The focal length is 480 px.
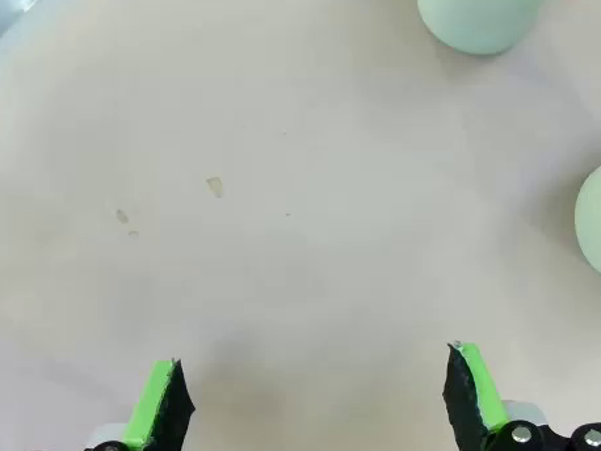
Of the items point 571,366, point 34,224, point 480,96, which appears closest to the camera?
point 571,366

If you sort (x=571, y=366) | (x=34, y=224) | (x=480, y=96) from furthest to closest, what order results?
(x=34, y=224) > (x=480, y=96) > (x=571, y=366)

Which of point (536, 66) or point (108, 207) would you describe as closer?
point (536, 66)

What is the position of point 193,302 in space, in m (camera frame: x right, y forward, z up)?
(-0.058, 0.254, -0.042)

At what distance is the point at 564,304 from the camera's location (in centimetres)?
22.4

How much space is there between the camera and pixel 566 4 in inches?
9.59

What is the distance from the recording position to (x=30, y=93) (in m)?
0.29

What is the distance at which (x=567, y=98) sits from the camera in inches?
9.33

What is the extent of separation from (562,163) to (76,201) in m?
0.29

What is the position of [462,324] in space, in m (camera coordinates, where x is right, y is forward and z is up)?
(0.083, 0.232, -0.050)

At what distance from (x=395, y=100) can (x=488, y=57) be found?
0.06 metres

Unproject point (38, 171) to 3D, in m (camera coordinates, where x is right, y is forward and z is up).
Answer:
(-0.172, 0.281, 0.036)

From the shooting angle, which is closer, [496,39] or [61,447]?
[496,39]

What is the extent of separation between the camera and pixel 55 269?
0.27 metres

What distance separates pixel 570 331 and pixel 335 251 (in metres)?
0.14

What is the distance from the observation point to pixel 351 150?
0.25 metres

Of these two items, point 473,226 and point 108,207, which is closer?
point 473,226

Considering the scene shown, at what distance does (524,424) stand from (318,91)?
0.21 metres

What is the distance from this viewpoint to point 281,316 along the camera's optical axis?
9.68 inches

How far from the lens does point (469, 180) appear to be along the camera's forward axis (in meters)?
0.24

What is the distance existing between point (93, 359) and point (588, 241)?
0.928 feet

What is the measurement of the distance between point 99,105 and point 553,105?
275 mm

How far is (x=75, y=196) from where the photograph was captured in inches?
10.79
